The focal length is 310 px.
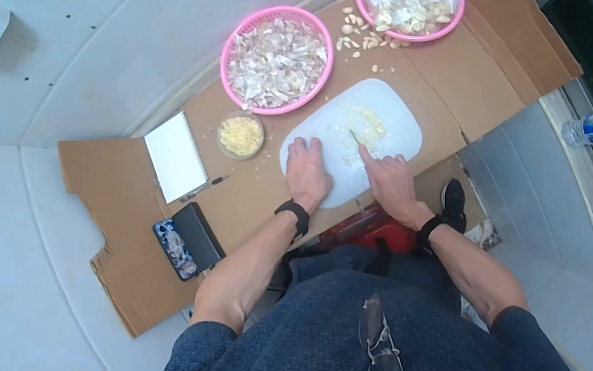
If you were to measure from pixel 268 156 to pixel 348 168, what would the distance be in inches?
7.31

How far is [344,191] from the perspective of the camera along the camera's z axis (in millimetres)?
678

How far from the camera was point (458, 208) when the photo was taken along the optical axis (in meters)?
1.266

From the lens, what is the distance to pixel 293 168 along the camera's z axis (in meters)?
0.616

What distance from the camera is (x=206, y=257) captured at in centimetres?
72.1

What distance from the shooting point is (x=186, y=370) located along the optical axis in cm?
25.1

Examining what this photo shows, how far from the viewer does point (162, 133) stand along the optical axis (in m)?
0.773

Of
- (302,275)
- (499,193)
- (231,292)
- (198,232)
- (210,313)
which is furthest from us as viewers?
(499,193)

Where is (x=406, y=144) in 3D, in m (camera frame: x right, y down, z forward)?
(0.242, -0.092, 0.650)

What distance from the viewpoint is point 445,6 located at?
1.859 feet

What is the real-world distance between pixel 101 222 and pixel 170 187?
0.717 ft

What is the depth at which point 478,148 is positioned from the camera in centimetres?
105.4

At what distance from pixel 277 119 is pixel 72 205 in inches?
19.90

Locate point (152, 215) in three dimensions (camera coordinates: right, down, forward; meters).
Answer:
(-0.360, 0.071, 0.707)

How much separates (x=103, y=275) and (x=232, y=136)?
0.413 metres

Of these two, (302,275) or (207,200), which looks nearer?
(302,275)

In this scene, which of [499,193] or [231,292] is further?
[499,193]

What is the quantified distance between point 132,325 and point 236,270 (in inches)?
12.45

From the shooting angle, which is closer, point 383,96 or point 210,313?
point 210,313

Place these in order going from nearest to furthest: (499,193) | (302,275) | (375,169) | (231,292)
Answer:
(231,292)
(302,275)
(375,169)
(499,193)

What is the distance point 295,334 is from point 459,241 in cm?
32.0

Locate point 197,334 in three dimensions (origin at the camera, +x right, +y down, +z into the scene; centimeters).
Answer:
(-11.2, 16.3, 30.0)

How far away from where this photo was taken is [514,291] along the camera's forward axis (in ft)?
1.119
